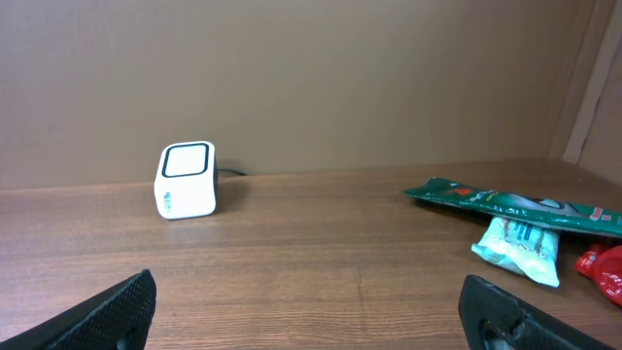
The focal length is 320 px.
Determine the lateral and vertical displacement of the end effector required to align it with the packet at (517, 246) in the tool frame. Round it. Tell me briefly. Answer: You'd move 24 centimeters right and 15 centimeters down.
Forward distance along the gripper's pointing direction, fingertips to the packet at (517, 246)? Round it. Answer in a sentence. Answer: The remaining forward travel before the fingers are even with the packet at (517, 246) is 22 centimeters.
